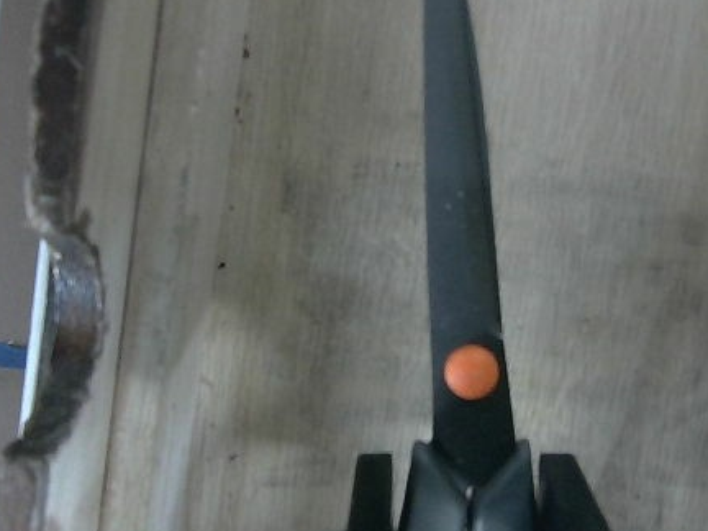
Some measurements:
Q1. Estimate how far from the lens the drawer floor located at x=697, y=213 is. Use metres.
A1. 0.185

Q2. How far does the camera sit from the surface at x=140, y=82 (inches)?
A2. 5.8

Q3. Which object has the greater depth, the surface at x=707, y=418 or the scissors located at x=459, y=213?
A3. surface at x=707, y=418

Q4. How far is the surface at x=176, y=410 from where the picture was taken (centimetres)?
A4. 17.9

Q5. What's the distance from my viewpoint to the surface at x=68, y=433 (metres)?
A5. 0.143

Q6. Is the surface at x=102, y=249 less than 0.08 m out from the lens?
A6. nope

